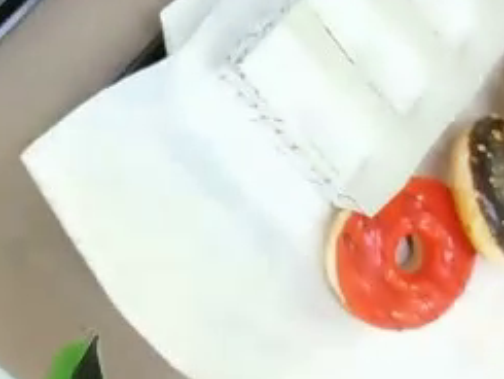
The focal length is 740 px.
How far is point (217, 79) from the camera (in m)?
0.376
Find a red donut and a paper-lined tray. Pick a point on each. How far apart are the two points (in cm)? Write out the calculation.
Red donut: pixel (398, 262), depth ≈ 42.0 cm
Paper-lined tray: pixel (188, 211), depth ≈ 38.7 cm
Difference across the image ≈ 11.9 cm
Depth difference = 42.0 - 38.7 = 3.3 cm
Straight-line distance = sqrt(difference across the image^2 + depth difference^2) = sqrt(11.9^2 + 3.3^2) = 12.3 cm
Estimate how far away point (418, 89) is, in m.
0.397
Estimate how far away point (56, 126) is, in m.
0.354
